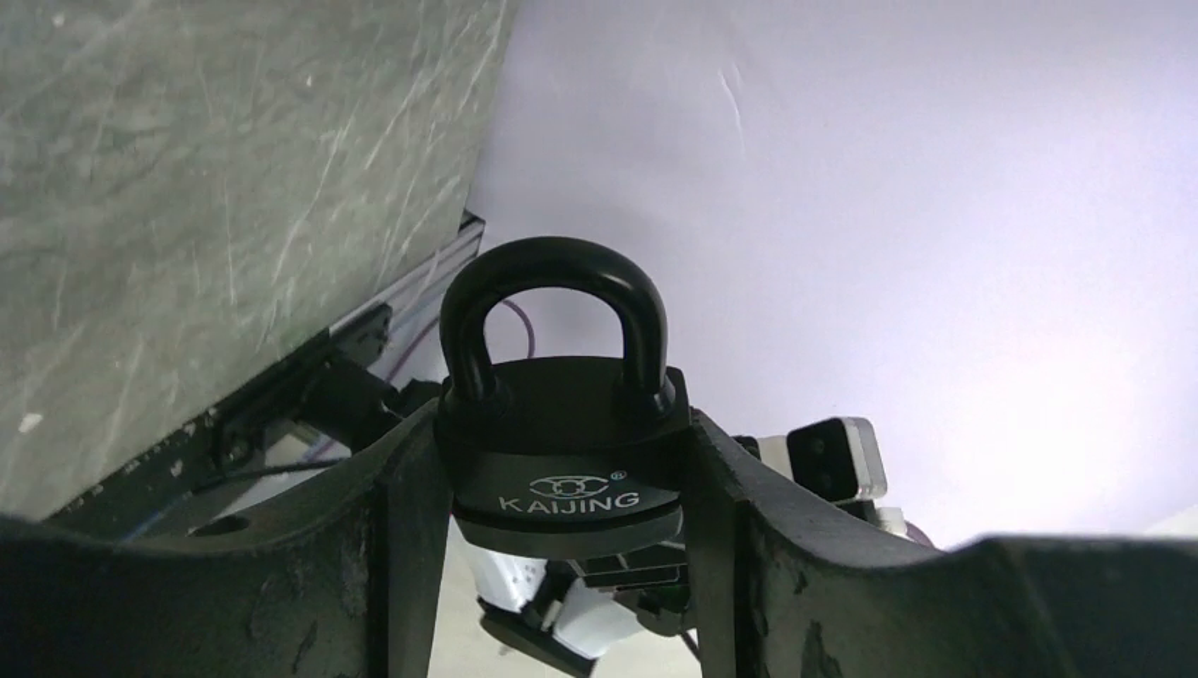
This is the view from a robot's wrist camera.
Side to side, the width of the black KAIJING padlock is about 2 inches.
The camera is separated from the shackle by 4 inches.
